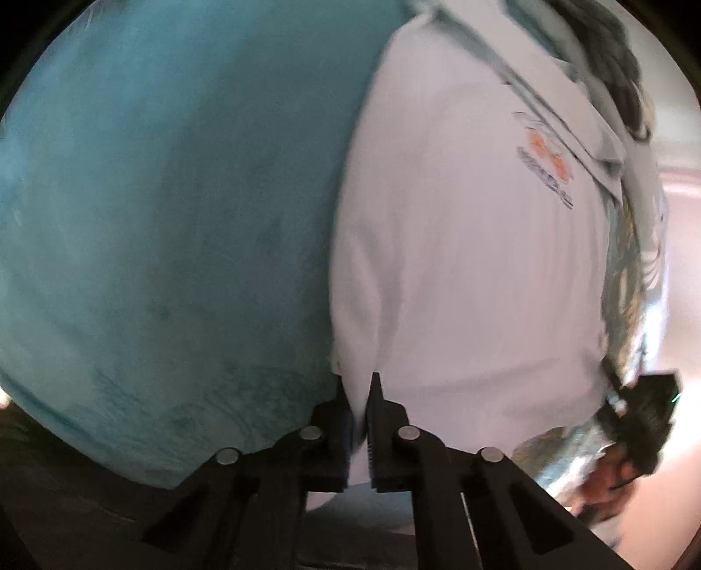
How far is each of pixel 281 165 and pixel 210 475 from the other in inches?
5.71

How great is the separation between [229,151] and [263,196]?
0.04 meters

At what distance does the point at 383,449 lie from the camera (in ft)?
0.24

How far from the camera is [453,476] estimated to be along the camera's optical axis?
0.06m

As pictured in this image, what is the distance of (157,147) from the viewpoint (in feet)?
0.36

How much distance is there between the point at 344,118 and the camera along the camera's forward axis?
0.450 feet

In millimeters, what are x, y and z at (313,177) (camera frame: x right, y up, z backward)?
(-20, 69, -135)

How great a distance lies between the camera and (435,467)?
0.200 ft

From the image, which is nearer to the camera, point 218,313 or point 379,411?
point 379,411

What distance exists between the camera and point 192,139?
11.5cm

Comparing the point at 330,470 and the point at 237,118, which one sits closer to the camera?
the point at 330,470

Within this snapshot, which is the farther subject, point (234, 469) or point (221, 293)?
point (221, 293)

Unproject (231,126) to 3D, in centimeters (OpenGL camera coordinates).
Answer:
(-6.9, 10.3, -12.0)

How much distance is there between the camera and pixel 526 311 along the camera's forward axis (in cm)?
17.3

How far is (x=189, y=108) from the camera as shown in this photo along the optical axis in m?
0.11

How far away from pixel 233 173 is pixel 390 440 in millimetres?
147

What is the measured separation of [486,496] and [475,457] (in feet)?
0.05
